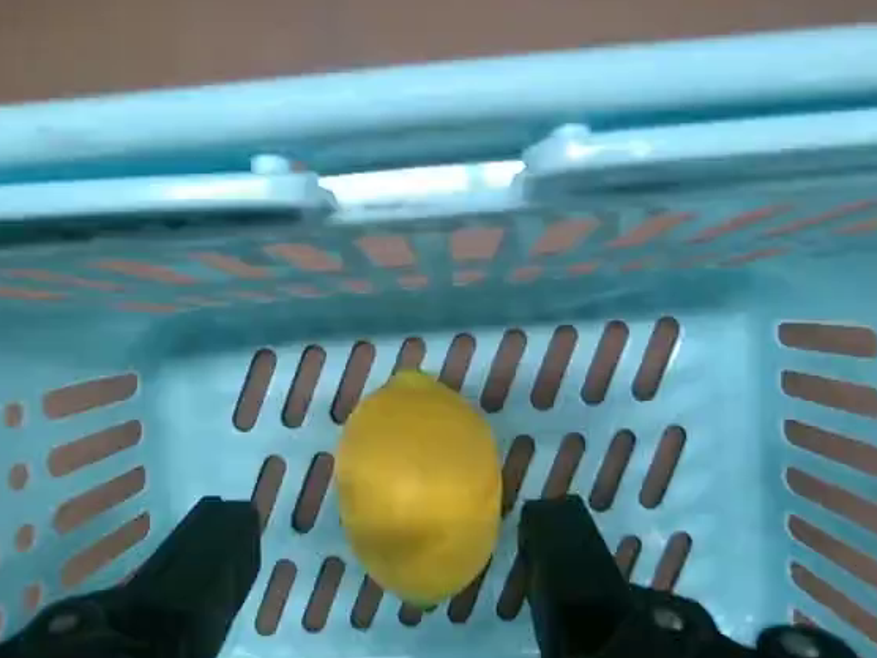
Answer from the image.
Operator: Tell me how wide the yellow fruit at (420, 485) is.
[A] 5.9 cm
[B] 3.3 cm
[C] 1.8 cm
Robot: A
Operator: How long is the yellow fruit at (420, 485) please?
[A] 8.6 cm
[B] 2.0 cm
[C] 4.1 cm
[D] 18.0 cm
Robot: A
